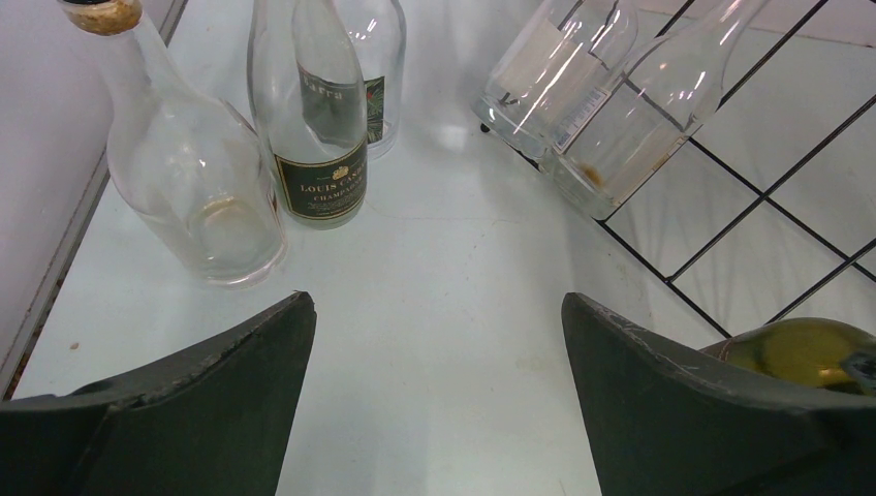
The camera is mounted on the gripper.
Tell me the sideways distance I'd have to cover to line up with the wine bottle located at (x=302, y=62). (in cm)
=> Left 8.1 centimeters
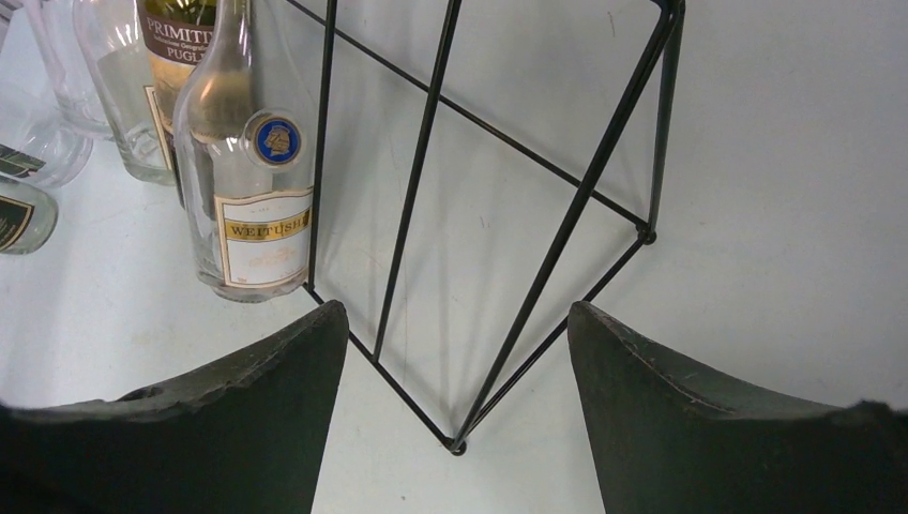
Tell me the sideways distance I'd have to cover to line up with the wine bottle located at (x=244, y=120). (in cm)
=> Left 12.1 centimeters
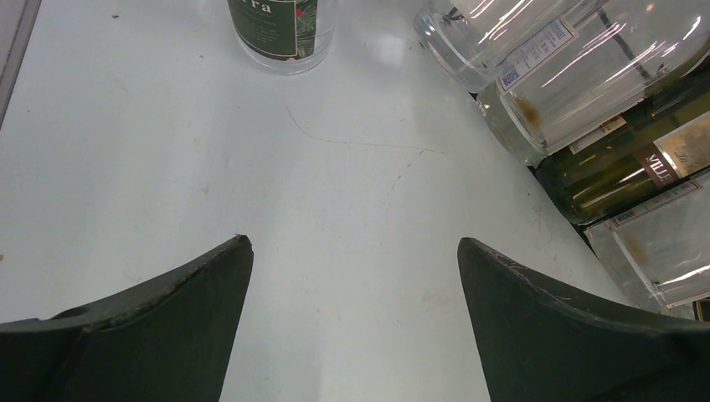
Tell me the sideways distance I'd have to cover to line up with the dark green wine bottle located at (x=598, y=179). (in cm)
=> Right 21.0 centimeters
